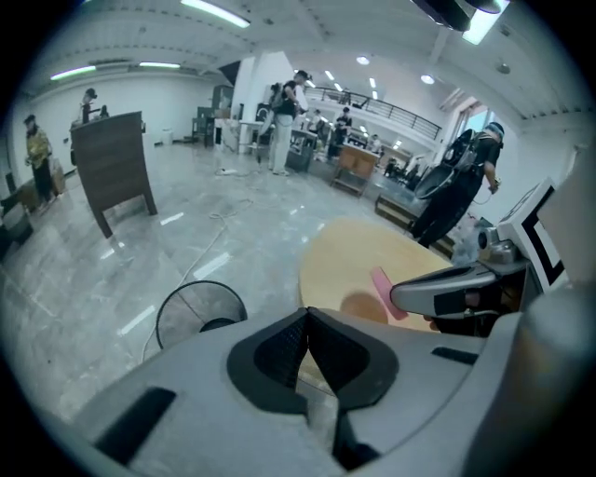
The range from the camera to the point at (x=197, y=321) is 39.2 cm.
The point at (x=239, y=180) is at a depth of 160.4 cm.
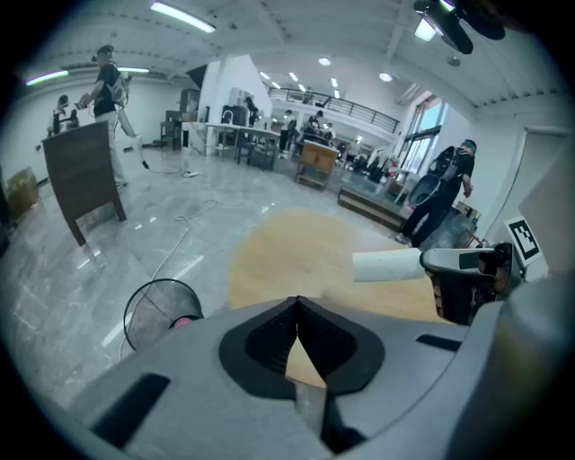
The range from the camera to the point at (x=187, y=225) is 84.6 cm.
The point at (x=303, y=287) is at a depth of 22.6 cm.
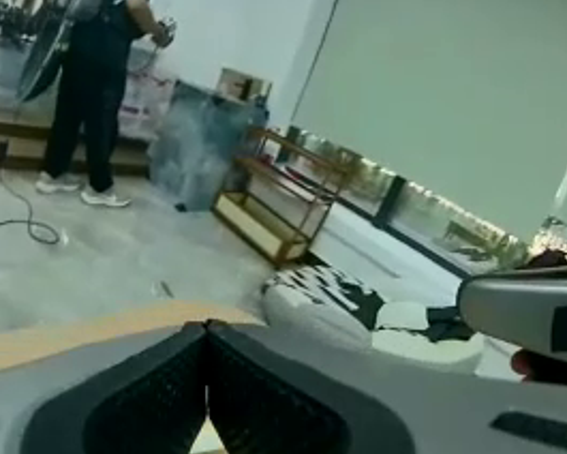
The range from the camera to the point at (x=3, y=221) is 112.3 cm.
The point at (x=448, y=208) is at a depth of 191.9 cm.
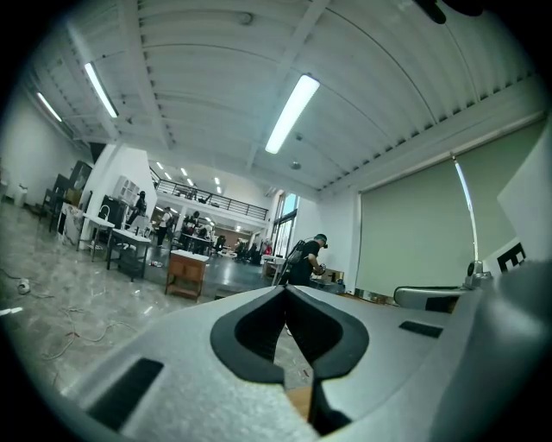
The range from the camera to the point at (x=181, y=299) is 163.9 cm.
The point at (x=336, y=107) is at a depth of 119.0 cm.
